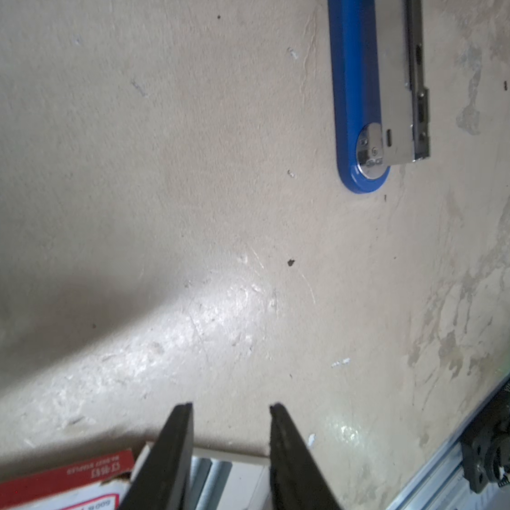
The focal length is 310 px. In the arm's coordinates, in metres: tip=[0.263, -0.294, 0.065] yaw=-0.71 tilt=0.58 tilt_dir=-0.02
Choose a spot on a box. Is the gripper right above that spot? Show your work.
Box: pixel (66, 498)
Spot straight below the gripper: (173, 354)
Gap right in the image: about -0.046 m
Gap up in the image: about -0.038 m
Image right, in the arm's axes = (cos(yaw), sin(yaw)) = (cos(-0.71), sin(-0.71)) = (0.758, -0.652)
Image up, in the arm's axes = (-sin(yaw), cos(yaw)) = (0.652, 0.758)
Move = gap right * image right + gap up * image up = -0.046 * (0.758, -0.652) + (-0.038) * (0.652, 0.758) = (-0.060, 0.001) m
New position = tip + move = (0.263, -0.294) + (-0.060, 0.001) = (0.203, -0.293) m
Length of the move = sqrt((-0.060)^2 + 0.001^2) = 0.060 m
Lined up (within 0.02 m)? 0.060 >= 0.02, so no
